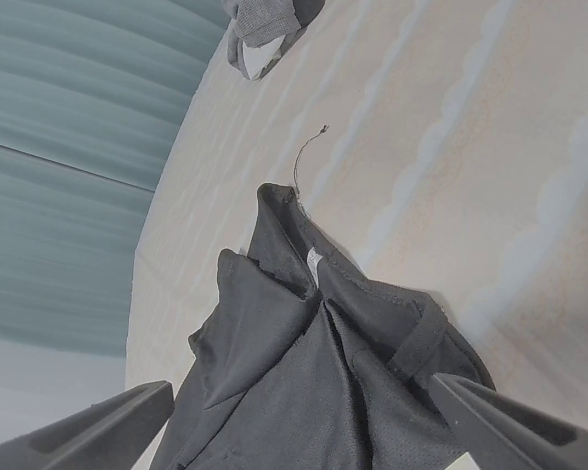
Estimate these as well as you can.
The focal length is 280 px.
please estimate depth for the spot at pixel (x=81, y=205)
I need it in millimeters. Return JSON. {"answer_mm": 1480}
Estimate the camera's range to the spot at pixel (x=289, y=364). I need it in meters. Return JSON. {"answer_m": 0.181}
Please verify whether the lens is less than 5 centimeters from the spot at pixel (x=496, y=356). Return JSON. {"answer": false}
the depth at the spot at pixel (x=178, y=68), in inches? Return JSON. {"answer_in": 52.2}
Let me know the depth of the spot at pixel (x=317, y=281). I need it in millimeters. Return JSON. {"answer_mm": 185}
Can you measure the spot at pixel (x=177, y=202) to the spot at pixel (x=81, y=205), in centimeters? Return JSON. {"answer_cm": 127.1}
